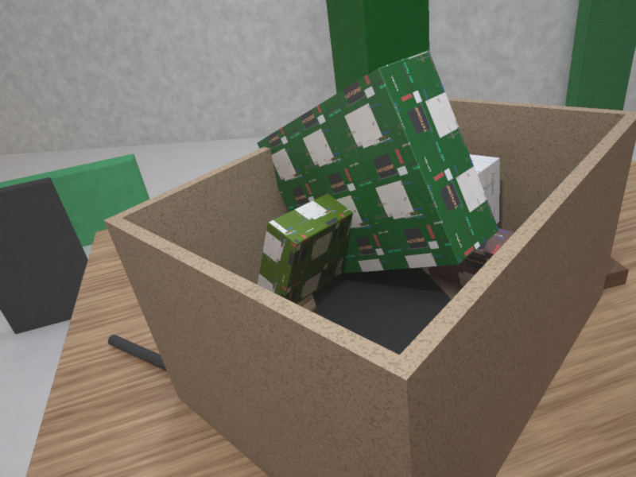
> So which is further, the box @ x=388, y=169 or the marker @ x=137, y=350?
the marker
> distance camera pixel x=280, y=277
Give it in millimetres.
I'd estimate 423 mm.
> Give me the depth of pixel x=70, y=208. Give it in millimetres.
It's roughly 2103 mm from the lens.
